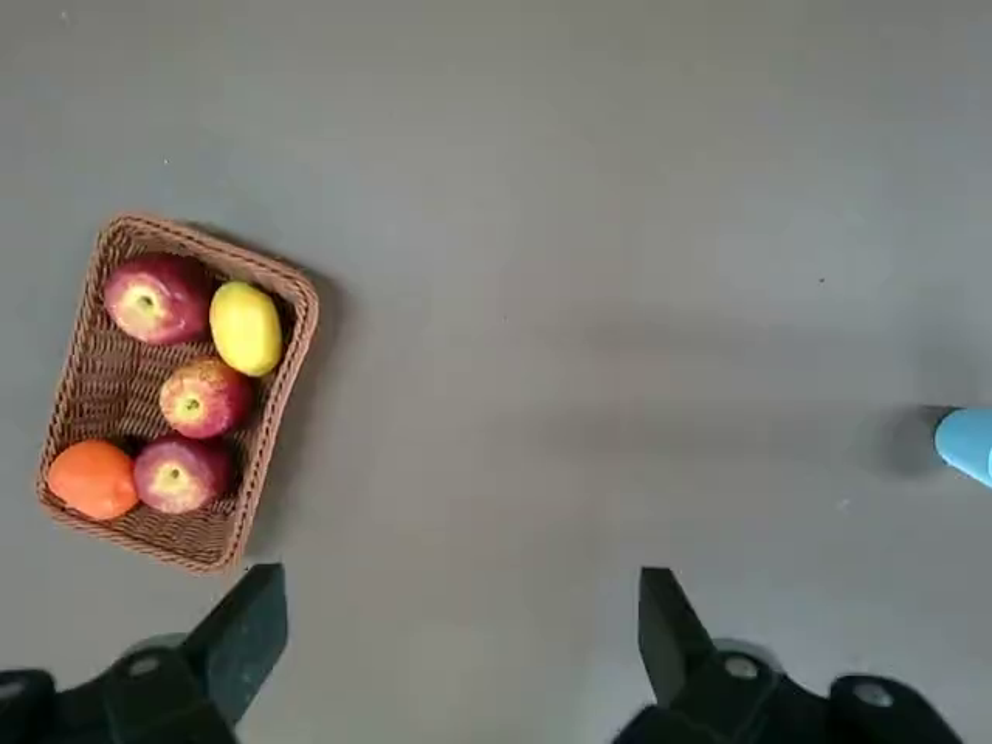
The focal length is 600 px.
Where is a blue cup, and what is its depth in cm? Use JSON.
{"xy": [969, 447], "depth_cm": 53.6}
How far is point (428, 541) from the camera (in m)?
0.614
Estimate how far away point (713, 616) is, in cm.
62.5
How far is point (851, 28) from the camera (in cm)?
53.0
